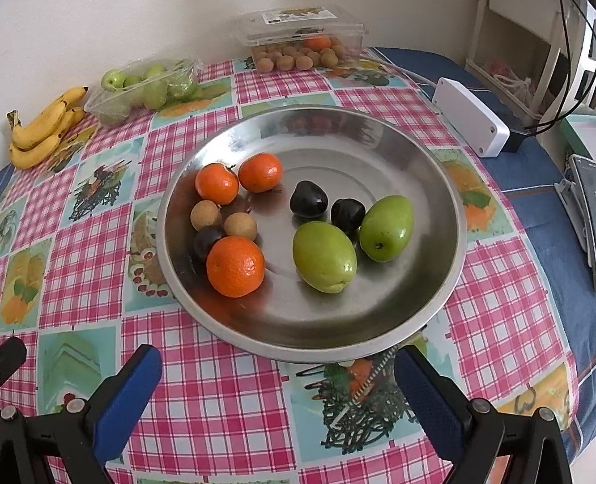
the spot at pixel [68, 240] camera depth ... 9.1 in
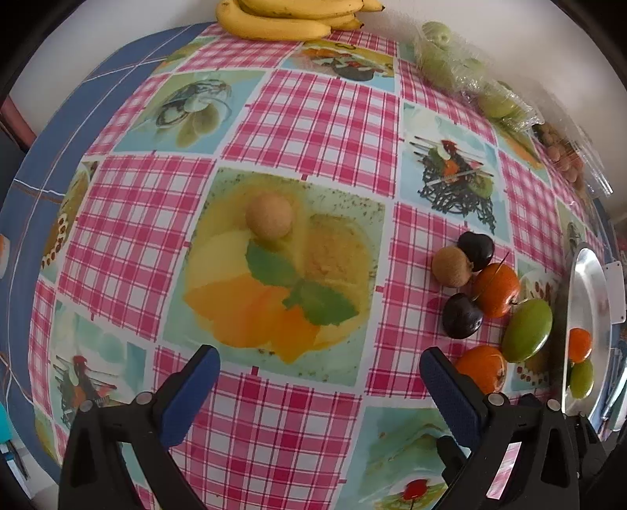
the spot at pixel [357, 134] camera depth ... 6.3 in
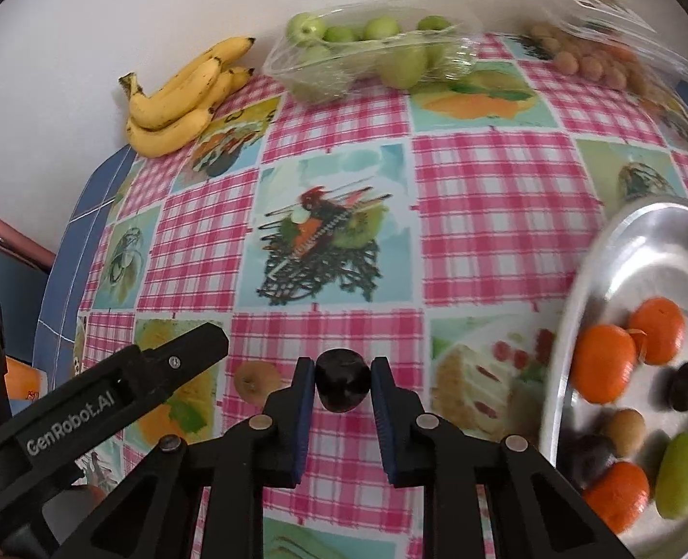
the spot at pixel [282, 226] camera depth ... 8.0 in
